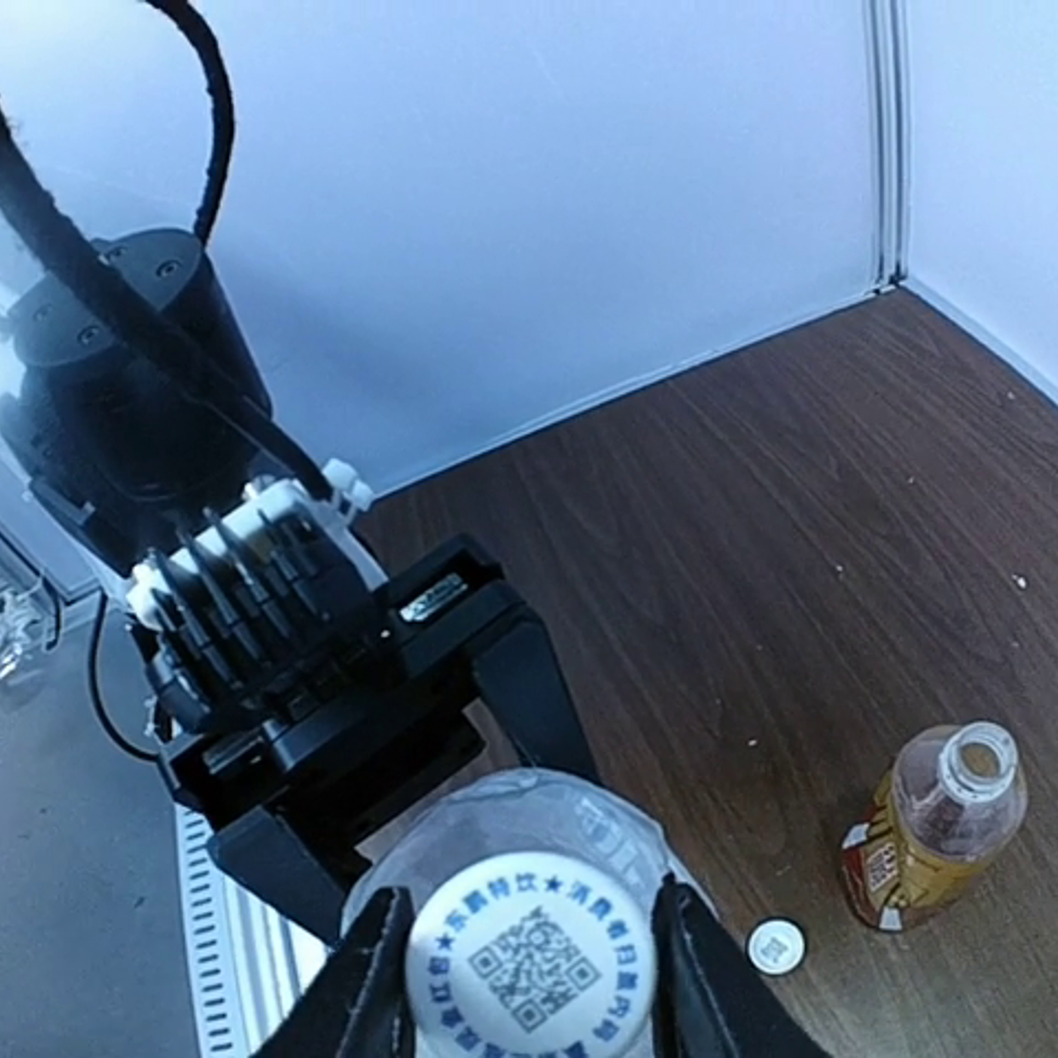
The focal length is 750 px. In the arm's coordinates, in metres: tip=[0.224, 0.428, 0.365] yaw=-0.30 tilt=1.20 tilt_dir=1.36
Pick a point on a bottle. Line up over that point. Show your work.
Bottle: pixel (948, 803)
Going straight down, the gripper lands at: (535, 925)
Gap right in the image ≈ 0.124 m
Gap up in the image ≈ 0.070 m
Image right, in the arm's axes = (cos(yaw), sin(yaw)) = (cos(-0.30), sin(-0.30)) = (0.955, -0.296)
Image up, in the arm's axes = (-sin(yaw), cos(yaw)) = (0.296, 0.955)
Move = gap right × image right + gap up × image up = 0.124 × (0.955, -0.296) + 0.070 × (0.296, 0.955) = (0.139, 0.030) m
New position = tip + move = (0.224, 0.428) + (0.139, 0.030) = (0.363, 0.458) m
Length of the move = √(0.139² + 0.030²) = 0.142 m
Lined up to begin with (within 0.02 m)? 0.142 ≥ 0.02, so no
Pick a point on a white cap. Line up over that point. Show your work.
White cap: pixel (534, 959)
Going straight down, the gripper lands at: (535, 925)
Gap right in the image ≈ 0.004 m
Gap up in the image ≈ -0.008 m
Image right, in the arm's axes = (cos(yaw), sin(yaw)) = (cos(-0.30), sin(-0.30)) = (0.955, -0.296)
Image up, in the arm's axes = (-sin(yaw), cos(yaw)) = (0.296, 0.955)
Move = gap right × image right + gap up × image up = 0.004 × (0.955, -0.296) + (-0.008) × (0.296, 0.955) = (0.001, -0.009) m
New position = tip + move = (0.224, 0.428) + (0.001, -0.009) = (0.225, 0.419) m
Length of the move = √(0.001² + (-0.009)²) = 0.009 m
Lined up to begin with (within 0.02 m)? 0.009 < 0.02, so yes
